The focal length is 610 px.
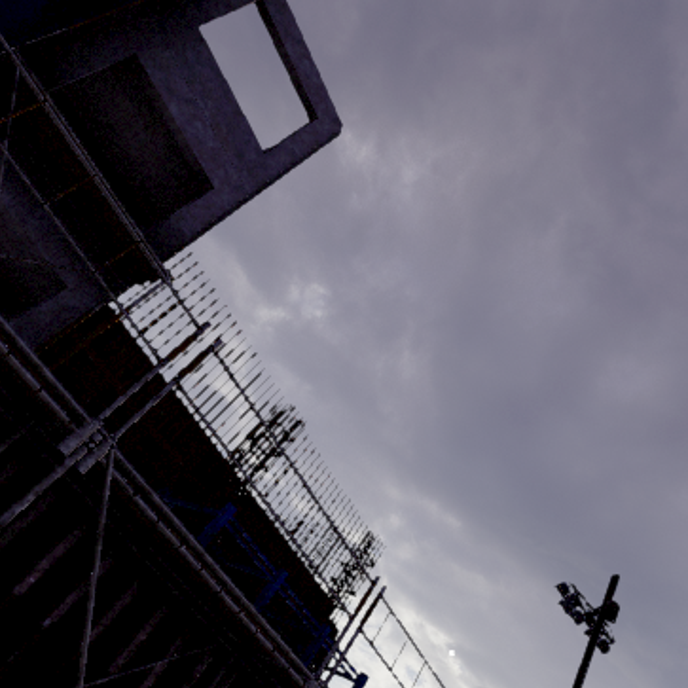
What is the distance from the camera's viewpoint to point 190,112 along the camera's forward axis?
13506 millimetres

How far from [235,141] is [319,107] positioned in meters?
3.06

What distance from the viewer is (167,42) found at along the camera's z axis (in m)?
13.2

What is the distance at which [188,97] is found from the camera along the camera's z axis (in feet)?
44.2

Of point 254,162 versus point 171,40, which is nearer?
point 171,40

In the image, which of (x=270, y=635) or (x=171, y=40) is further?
(x=171, y=40)

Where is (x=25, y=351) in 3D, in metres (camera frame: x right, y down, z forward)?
(-2.41, 0.07, 4.78)

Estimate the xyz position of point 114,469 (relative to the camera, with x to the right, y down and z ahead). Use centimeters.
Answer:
(-193, 107, 524)

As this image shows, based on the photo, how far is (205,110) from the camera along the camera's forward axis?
45.2 feet

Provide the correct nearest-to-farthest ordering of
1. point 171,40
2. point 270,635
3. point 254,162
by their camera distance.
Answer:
point 270,635 → point 171,40 → point 254,162

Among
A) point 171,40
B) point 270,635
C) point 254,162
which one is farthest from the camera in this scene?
point 254,162

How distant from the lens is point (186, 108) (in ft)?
44.1

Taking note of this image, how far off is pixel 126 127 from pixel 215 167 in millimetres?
2917

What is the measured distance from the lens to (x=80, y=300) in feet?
38.4

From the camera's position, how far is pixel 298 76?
620 inches

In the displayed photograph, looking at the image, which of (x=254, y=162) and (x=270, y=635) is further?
(x=254, y=162)

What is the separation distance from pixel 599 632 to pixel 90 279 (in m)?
19.7

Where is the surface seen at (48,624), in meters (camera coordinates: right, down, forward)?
(-3.05, 2.92, 6.35)

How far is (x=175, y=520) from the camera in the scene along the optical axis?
5613 mm

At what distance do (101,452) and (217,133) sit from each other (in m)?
10.5

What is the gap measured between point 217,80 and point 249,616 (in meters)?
11.7

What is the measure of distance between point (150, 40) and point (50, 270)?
5.19 m

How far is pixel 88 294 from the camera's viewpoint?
466 inches
